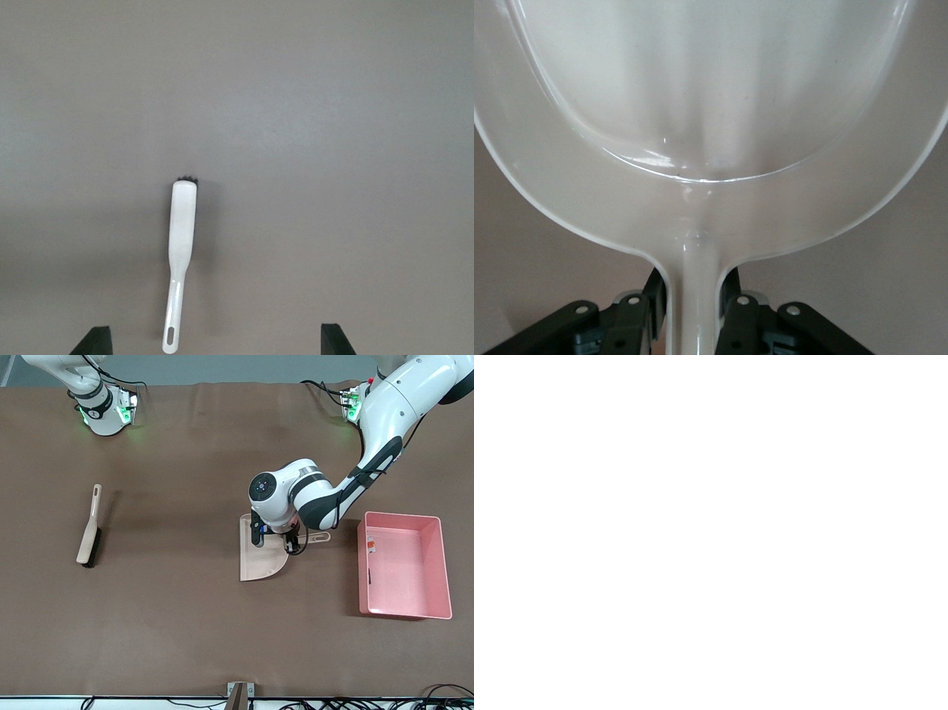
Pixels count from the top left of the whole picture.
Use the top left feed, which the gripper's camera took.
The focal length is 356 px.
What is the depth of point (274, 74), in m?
0.59
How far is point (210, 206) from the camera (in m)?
0.62
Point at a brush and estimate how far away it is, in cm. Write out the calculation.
Pixel: (180, 256)
Opposite edges: (172, 353), (185, 179)
Span in pixels = sqrt((185 - 172)^2 + (353 - 179)^2) = 174 px
Real span ≈ 28.6 cm
Distance = focal length * real span / span in pixels = 356 * 28.6 / 174 = 58.5 cm
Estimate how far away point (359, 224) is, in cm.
63.5
